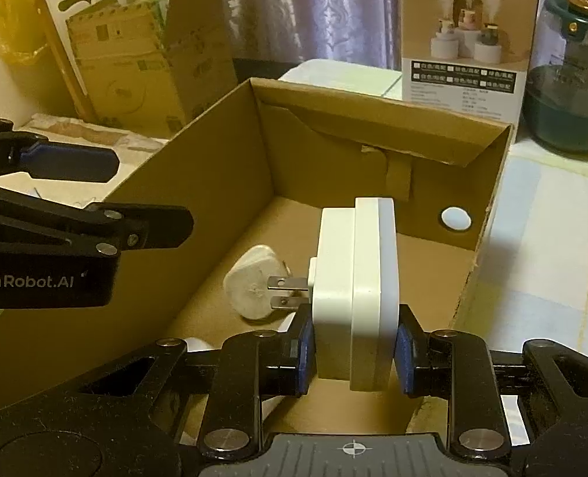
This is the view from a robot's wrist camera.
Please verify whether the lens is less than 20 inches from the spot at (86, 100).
No
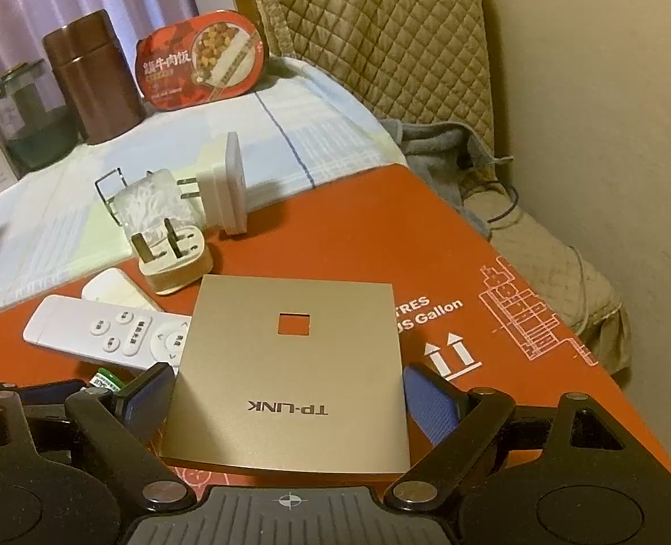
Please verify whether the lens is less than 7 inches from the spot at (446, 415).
Yes
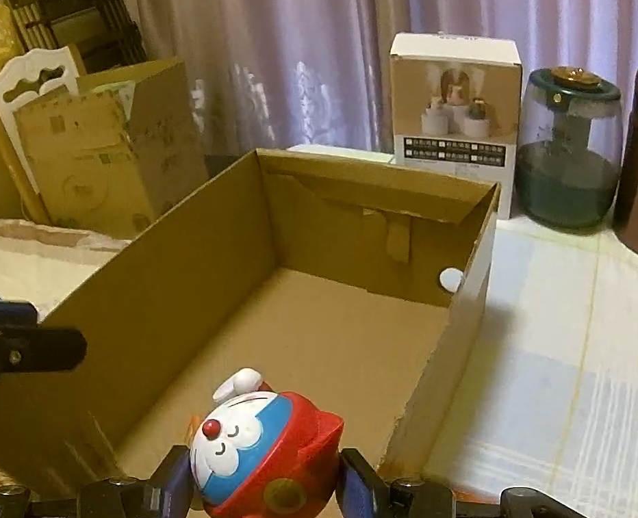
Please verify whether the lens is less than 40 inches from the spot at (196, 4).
No
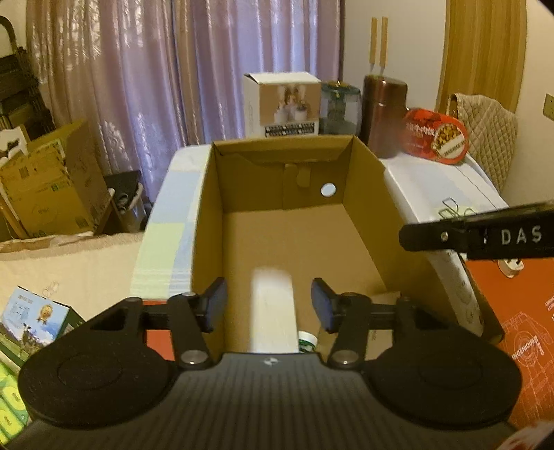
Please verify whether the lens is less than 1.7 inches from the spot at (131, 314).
No
